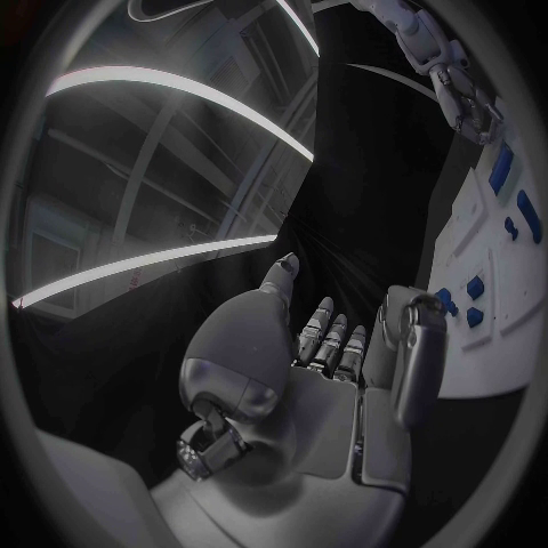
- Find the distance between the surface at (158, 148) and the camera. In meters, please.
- 1.30 m.
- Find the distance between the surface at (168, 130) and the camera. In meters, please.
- 1.28 m.
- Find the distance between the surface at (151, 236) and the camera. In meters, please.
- 1.79 m.
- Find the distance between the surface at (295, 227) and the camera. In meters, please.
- 1.62 m.
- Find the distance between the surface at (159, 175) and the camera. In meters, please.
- 1.48 m.
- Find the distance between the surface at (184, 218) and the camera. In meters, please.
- 2.07 m.
